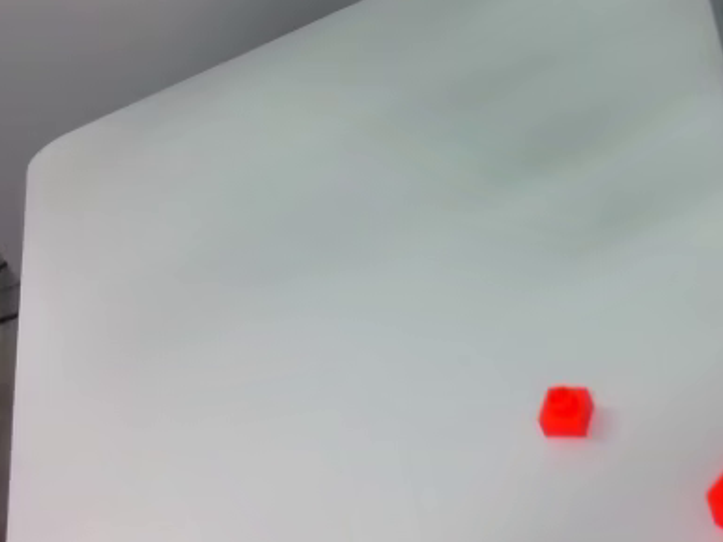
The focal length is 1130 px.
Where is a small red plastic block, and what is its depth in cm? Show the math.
Location: (567, 410)
Opposite edges: (540, 412), (591, 412)
Apparent size = 591 - 540 = 51 px
Real size: about 1.8 cm
Depth = focal length * real size / apparent size = 1130 * 1.8 / 51 = 39.9 cm
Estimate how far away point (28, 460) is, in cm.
49.6
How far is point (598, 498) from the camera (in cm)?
37.8
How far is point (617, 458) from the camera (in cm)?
38.8
